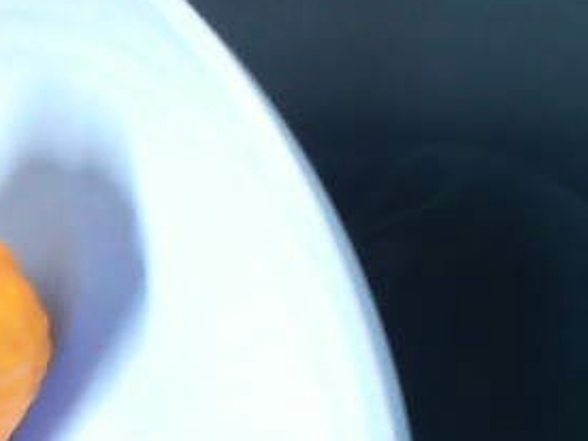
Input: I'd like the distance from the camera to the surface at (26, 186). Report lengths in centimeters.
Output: 16.8cm
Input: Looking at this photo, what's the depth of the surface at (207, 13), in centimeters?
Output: 25.0cm
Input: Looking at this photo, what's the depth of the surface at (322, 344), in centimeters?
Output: 13.1cm
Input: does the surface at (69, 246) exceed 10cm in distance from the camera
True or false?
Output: True
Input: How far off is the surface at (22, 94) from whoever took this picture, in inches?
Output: 6.4in
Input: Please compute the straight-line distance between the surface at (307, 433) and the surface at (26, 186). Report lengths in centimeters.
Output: 6.7cm
